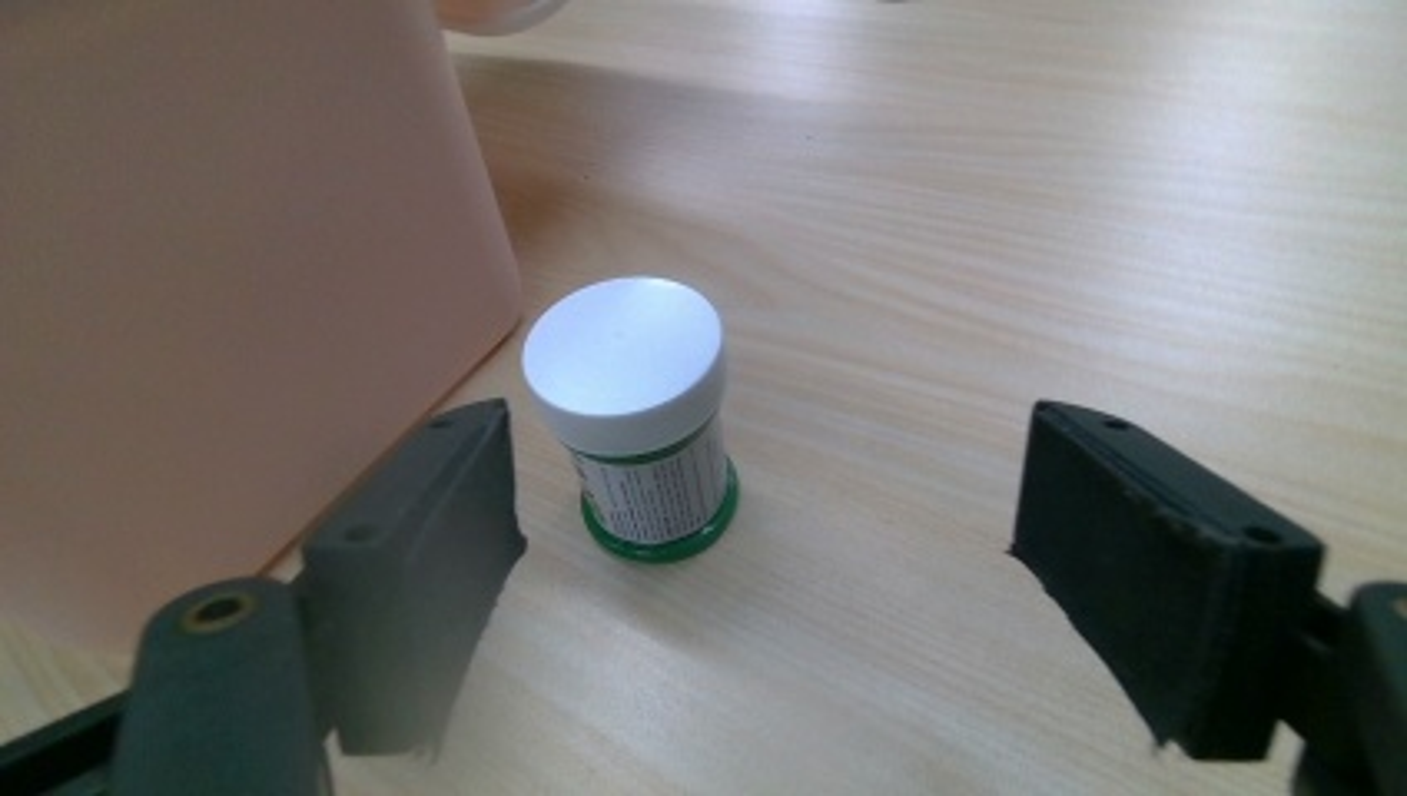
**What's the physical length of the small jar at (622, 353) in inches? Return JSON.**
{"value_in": 2.5}

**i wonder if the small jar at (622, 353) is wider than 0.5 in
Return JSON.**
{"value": true}

